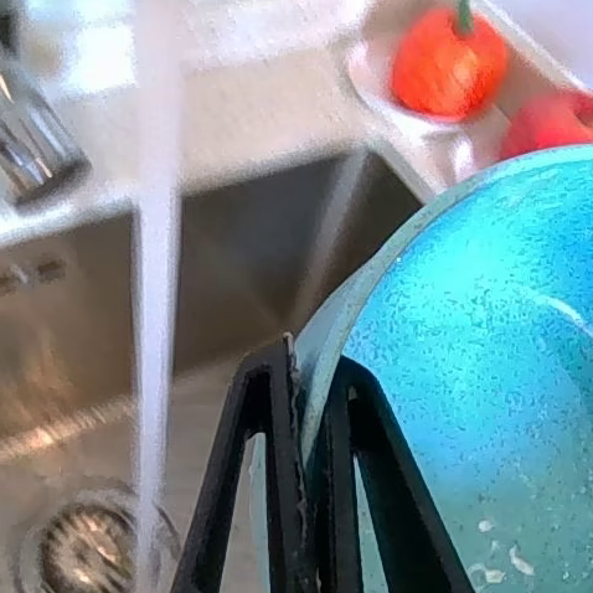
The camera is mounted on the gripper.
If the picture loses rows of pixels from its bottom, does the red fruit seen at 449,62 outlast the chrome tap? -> yes
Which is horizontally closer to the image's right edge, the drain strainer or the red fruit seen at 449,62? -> the red fruit
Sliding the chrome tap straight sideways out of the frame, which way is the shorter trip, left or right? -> left
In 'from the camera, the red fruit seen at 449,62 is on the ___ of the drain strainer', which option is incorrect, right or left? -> left
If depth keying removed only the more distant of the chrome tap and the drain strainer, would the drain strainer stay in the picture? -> no
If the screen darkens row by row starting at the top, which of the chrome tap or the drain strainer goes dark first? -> the chrome tap
